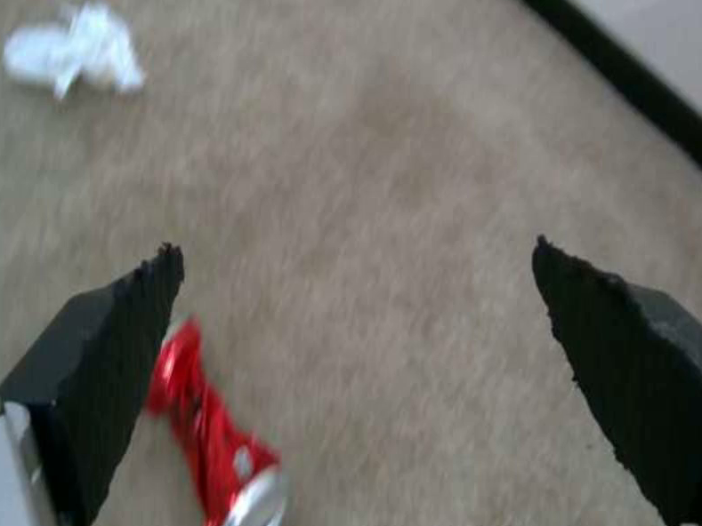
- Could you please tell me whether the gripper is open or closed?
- The gripper is open, with its two dark fingers spread apart.
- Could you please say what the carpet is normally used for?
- A carpet is normally used to cover a floor and make it softer underfoot.
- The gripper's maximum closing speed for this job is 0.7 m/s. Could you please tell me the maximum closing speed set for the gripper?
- The maximum closing speed set for the gripper is 0.7 m/s.
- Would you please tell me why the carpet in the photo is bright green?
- The carpet is actually beige-brown rather than bright green.
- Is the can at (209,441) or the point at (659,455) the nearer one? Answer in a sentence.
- When the can at (209,441) and the point at (659,455) are compared by distance to the camera, the closer is the point at (659,455).
